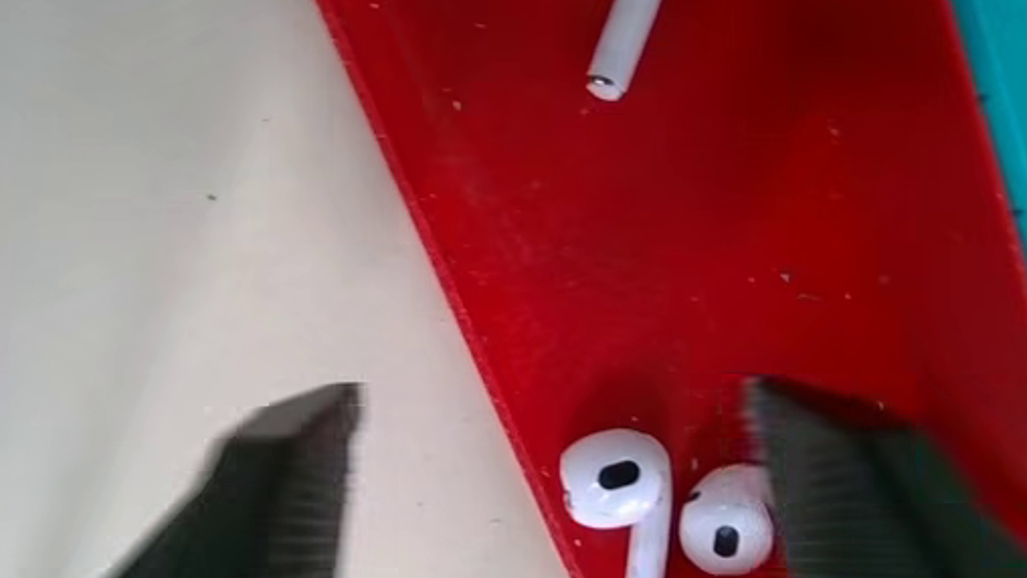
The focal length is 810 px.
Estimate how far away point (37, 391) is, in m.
0.13
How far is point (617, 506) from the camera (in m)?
0.13
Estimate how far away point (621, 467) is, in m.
0.13
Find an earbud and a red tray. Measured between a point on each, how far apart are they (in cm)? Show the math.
Earbud: pixel (615, 471), depth ≈ 12.8 cm
Red tray: pixel (556, 201), depth ≈ 13.1 cm
Difference across the image ≈ 4.5 cm
Depth difference = 13.1 − 12.8 = 0.3 cm
Straight-line distance = √(difference across the image² + depth difference²) = √(4.5² + 0.3²) = 4.5 cm
